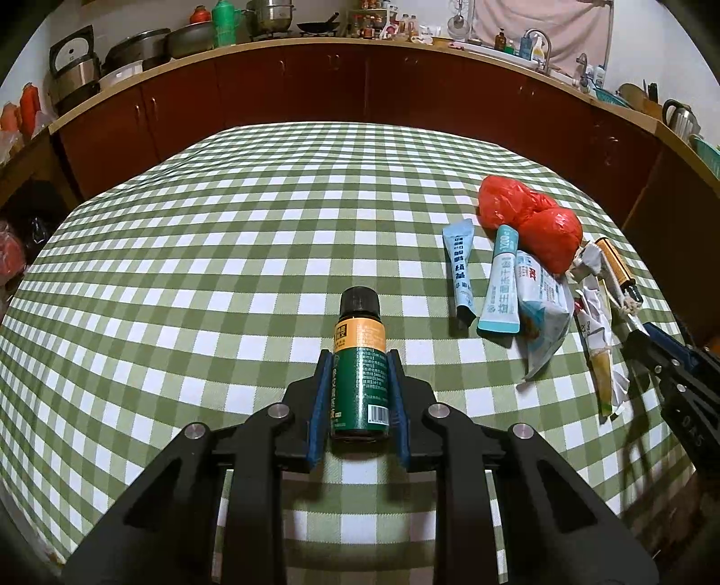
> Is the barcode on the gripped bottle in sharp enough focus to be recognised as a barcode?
Yes, the image is clear enough for the barcode to be recognised.
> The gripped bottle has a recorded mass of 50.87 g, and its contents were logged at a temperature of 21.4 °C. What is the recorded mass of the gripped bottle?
50.87 g
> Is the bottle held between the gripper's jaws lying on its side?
No, it is upright.
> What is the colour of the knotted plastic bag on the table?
The knotted plastic bag is red.
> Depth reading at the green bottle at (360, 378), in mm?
105
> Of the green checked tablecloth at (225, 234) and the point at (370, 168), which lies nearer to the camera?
green checked tablecloth at (225, 234)
